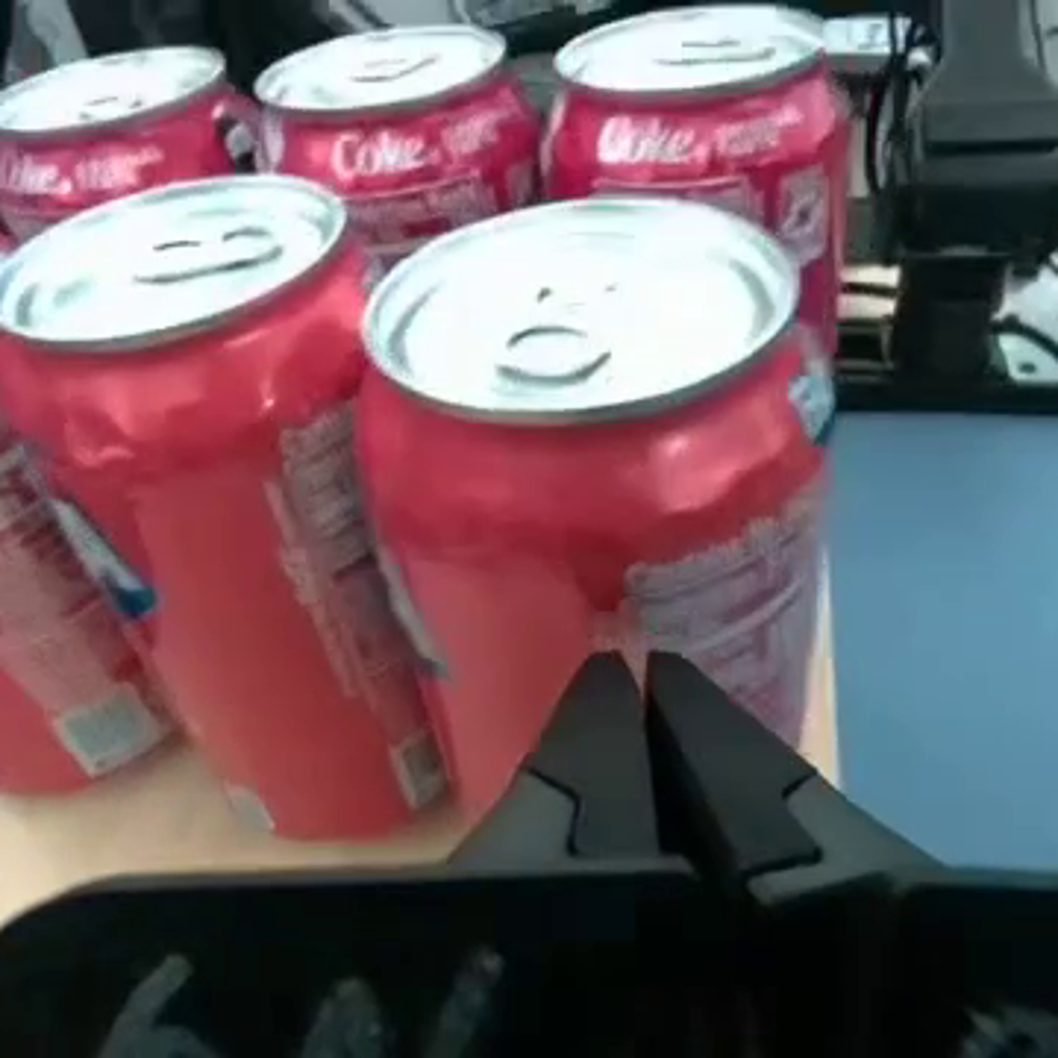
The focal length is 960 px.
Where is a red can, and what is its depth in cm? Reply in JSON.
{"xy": [177, 307], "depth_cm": 13.2}
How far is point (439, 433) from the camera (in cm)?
11.1
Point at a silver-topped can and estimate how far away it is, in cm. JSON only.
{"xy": [107, 127], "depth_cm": 19.7}
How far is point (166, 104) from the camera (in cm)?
20.2
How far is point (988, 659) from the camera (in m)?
0.404
